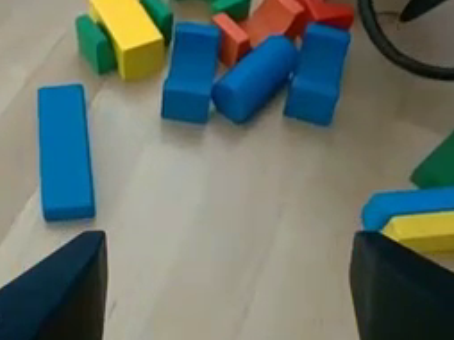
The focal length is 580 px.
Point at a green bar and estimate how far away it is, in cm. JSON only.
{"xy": [445, 170], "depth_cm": 34.5}
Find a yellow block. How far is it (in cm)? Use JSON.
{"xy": [115, 8], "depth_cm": 39.1}
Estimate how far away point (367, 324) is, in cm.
9.5
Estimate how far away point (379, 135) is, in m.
0.376
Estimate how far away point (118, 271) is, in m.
0.318
